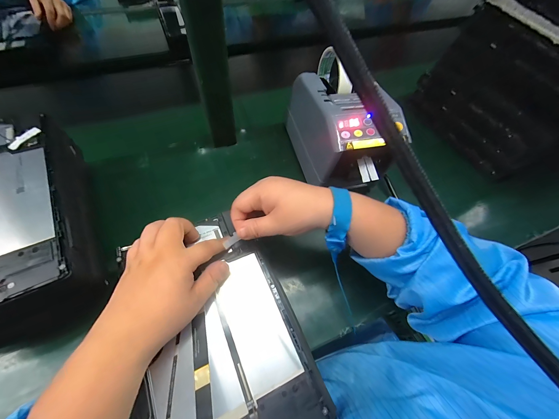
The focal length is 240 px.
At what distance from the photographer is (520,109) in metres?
0.40

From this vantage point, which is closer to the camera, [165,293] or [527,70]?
[165,293]

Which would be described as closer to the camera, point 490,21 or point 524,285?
point 524,285

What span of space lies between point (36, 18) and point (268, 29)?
0.83 m

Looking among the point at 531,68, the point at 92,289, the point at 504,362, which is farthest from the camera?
the point at 531,68

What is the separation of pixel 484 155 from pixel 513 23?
0.669ft

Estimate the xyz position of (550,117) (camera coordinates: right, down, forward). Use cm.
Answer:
(45.8, -15.5, 40.0)

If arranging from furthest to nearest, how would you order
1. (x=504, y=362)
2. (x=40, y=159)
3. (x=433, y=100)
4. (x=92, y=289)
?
(x=433, y=100) > (x=40, y=159) > (x=92, y=289) > (x=504, y=362)

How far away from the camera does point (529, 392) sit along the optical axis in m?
0.16

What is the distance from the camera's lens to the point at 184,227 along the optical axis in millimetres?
253

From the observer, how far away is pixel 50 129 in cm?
29.6

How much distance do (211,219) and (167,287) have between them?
0.357ft

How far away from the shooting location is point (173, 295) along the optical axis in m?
0.20

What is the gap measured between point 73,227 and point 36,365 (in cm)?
16.3

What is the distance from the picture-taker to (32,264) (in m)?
0.20

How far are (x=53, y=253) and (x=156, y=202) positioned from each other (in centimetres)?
15.2

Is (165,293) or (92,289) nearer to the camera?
(165,293)

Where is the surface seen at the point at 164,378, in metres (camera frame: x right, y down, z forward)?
(-0.103, 0.151, 0.211)

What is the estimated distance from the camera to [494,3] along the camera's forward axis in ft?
1.27

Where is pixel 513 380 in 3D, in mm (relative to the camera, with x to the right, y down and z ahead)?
(169, 124, 171)

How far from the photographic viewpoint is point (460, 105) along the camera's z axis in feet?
1.48

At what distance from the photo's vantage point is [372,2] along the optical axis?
1359mm

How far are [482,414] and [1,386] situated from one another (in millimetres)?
428
